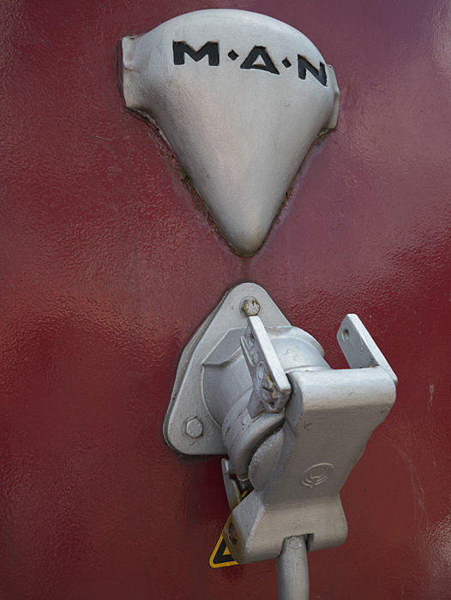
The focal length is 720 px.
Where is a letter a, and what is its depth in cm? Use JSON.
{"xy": [263, 58], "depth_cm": 51.9}
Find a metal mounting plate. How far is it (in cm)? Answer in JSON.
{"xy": [194, 370], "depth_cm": 52.6}
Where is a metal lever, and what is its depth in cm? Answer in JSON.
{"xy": [263, 371], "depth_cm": 42.6}
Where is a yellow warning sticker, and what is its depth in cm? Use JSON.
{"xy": [223, 551], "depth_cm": 52.6}
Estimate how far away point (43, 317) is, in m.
0.506
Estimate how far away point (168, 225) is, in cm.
53.9
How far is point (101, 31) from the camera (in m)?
0.535
